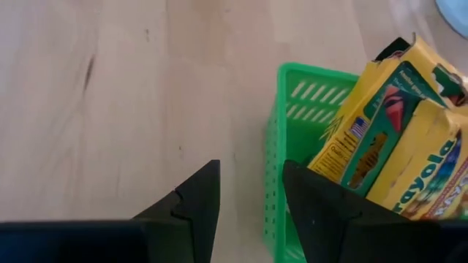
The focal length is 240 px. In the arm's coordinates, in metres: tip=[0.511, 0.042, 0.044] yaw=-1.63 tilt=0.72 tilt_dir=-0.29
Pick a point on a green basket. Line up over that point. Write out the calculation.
Green basket: pixel (314, 88)
Spot straight below the gripper: (232, 184)
Error right in the picture: about 0.041 m
Error up in the picture: about 0.053 m
Picture right, in the arm's axes = (cos(yaw), sin(yaw)) = (cos(-1.63), sin(-1.63)) = (-0.059, -0.998)
Picture up, in the arm's axes = (-sin(yaw), cos(yaw)) = (0.998, -0.059)
Move = error right * picture right + error up * picture up = 0.041 * (-0.059, -0.998) + 0.053 * (0.998, -0.059) = (0.050, -0.044) m
Goal = tip + move = (0.511, 0.042) + (0.050, -0.044) = (0.561, -0.002) m
Distance to move = sqrt(0.050^2 + (-0.044)^2) = 0.067 m
Lined up before the move (within 0.02 m)? 0.067 >= 0.02, so no
